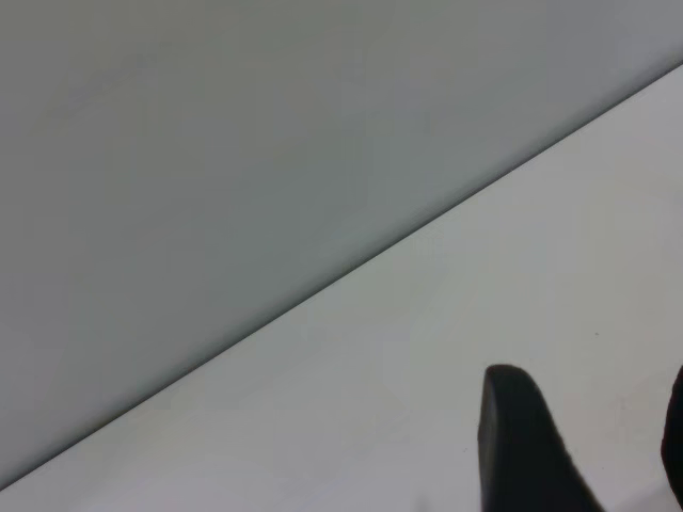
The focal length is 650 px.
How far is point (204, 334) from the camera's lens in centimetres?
50.9

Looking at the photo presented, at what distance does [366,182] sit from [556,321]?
168 millimetres

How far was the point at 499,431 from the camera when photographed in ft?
0.321

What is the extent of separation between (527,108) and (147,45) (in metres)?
0.300

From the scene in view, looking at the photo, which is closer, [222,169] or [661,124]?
[222,169]

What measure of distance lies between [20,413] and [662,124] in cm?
53.3

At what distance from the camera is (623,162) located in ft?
1.693

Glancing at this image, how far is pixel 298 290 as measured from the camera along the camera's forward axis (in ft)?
1.735

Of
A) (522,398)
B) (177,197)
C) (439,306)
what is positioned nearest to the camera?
(522,398)

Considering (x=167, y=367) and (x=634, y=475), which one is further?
(x=167, y=367)

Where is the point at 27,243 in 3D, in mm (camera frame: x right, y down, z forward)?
(-183, -11, 375)

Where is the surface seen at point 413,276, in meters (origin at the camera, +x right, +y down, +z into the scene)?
(0.050, 0.010, 0.508)

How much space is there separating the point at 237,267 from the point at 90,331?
108 mm

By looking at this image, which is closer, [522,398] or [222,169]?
[522,398]

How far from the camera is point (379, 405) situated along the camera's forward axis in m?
0.462

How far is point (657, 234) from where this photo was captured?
1.572 feet

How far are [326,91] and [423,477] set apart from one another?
0.841 ft

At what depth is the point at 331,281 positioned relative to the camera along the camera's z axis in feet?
1.773

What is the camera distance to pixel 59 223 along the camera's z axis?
376mm

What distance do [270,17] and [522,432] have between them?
30.5cm

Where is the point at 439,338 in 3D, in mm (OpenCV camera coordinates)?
(66, 55, 476)

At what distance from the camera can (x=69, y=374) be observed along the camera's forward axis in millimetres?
468

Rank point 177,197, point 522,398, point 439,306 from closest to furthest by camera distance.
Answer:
point 522,398
point 177,197
point 439,306
